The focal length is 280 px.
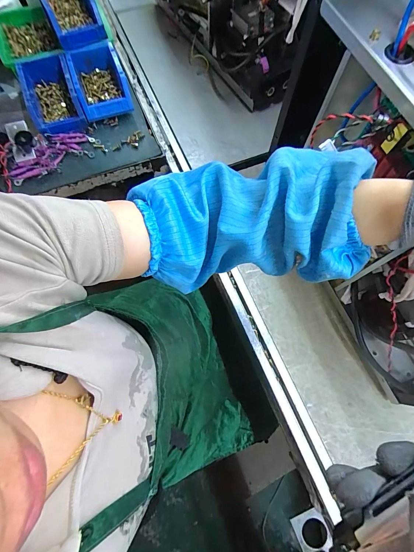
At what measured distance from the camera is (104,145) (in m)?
0.613

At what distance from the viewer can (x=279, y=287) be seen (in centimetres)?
54.4

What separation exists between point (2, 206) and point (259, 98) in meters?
0.689

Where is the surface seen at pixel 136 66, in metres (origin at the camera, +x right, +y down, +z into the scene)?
(-0.181, -0.534, 0.708)

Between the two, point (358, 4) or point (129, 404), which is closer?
point (129, 404)

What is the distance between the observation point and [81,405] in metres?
0.216

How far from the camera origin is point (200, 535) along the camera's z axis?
1010 mm

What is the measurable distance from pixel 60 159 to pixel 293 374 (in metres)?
0.642

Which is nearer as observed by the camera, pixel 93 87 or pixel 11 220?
pixel 11 220

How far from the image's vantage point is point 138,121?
64.0cm

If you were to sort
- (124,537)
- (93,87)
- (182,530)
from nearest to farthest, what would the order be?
(124,537) → (93,87) → (182,530)

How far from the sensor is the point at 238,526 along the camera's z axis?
1002 mm

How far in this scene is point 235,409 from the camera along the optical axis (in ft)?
1.994

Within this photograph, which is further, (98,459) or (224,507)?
(224,507)

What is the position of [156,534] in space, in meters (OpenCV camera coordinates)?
(-0.185, 0.941, 1.012)

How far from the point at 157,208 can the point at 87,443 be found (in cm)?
20.0

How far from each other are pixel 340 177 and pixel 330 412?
0.426m

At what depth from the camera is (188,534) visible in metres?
1.011

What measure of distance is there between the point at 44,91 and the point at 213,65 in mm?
413

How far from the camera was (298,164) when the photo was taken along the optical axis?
0.242 metres

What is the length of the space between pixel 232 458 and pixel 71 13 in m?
1.372

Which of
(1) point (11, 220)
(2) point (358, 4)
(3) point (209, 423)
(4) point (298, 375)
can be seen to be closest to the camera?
(1) point (11, 220)

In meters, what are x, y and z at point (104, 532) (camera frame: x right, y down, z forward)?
(-0.072, 0.181, 0.195)
